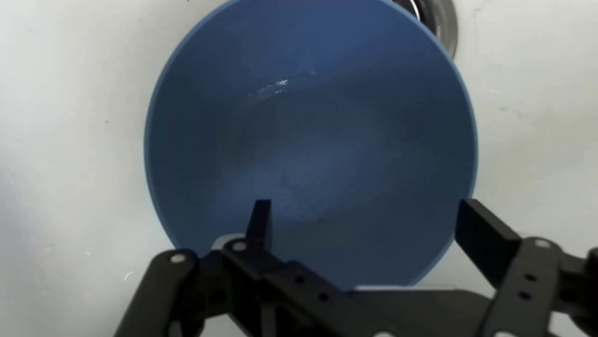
the drain at (447, 27) camera depth - 10.0 in.
range point (409, 310) to point (192, 135) - 5.8 in.
the blue bowl at (303, 140) depth estimate - 9.3 in.
point (118, 188) depth from viewpoint - 8.7 in.
point (73, 200) distance from lens - 8.4 in.
the blue bowl at (303, 140)–point (118, 188) distance - 4.9 in.
point (192, 135) depth estimate - 7.5 in.
